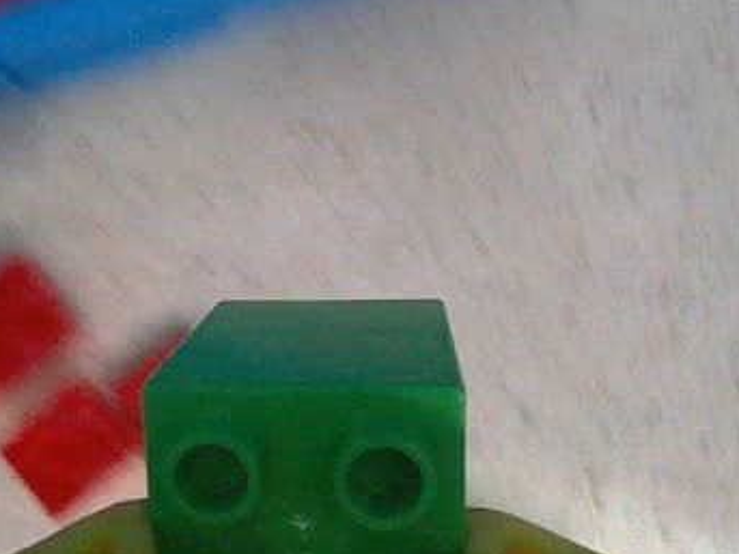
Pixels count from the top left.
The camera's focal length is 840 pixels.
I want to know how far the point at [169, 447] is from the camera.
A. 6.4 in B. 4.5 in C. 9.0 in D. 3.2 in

D

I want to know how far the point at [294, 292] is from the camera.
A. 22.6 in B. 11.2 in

B

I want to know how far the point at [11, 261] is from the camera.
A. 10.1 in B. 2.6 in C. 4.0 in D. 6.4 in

A

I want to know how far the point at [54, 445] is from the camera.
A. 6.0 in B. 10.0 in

B

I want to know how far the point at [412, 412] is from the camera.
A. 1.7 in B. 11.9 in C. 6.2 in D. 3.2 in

D

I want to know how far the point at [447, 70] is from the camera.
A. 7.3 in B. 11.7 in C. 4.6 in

B

